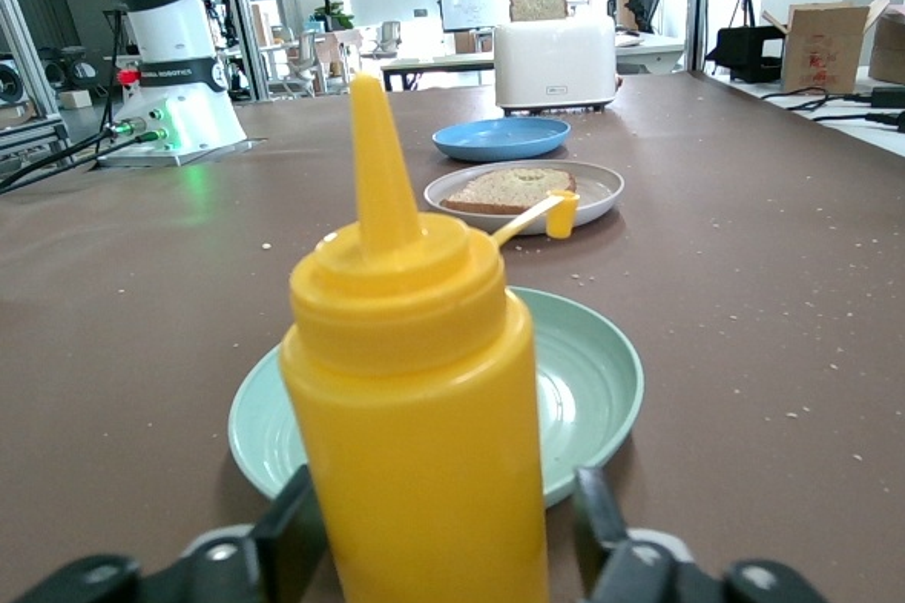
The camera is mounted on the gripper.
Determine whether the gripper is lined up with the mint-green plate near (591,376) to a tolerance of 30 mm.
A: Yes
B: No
B
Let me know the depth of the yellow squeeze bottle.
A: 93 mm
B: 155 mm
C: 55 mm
A
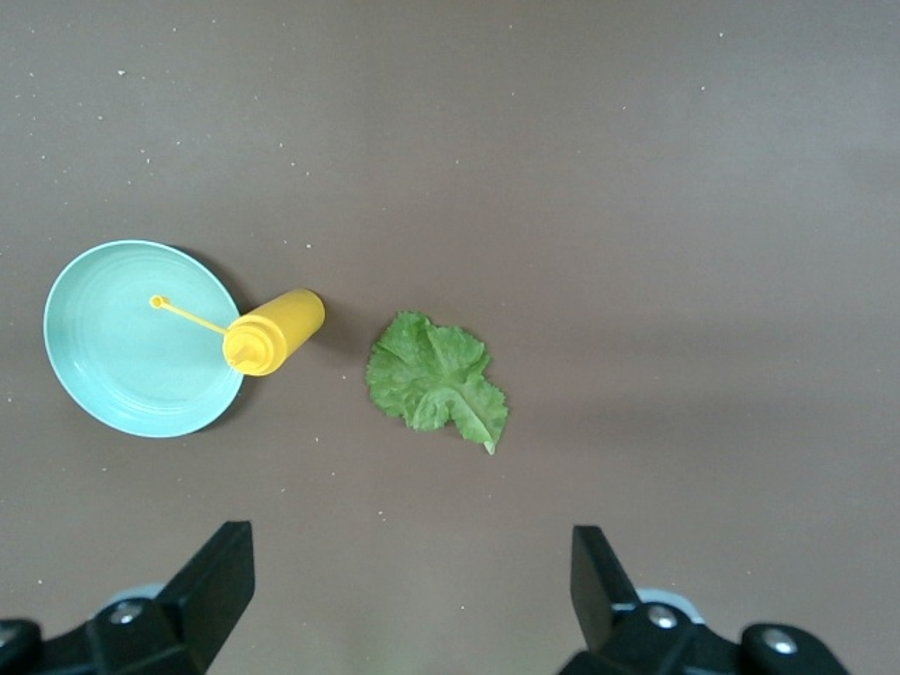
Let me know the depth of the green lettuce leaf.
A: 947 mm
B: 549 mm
B
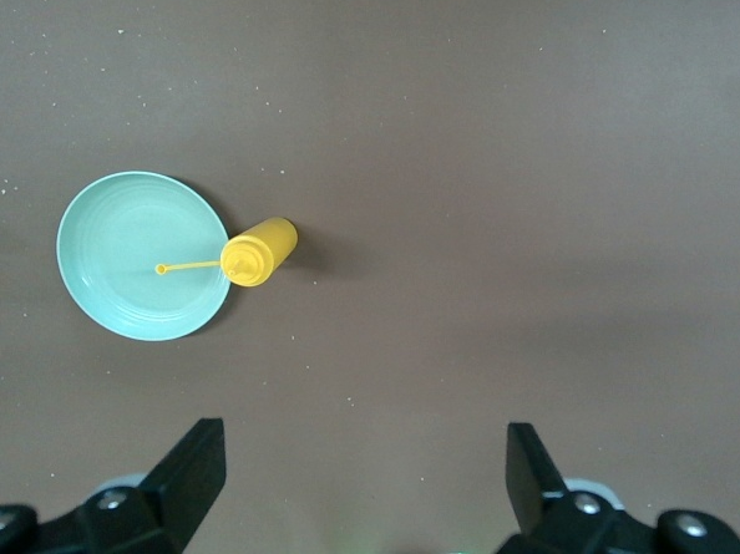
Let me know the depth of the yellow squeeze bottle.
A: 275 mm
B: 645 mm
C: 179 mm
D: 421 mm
D
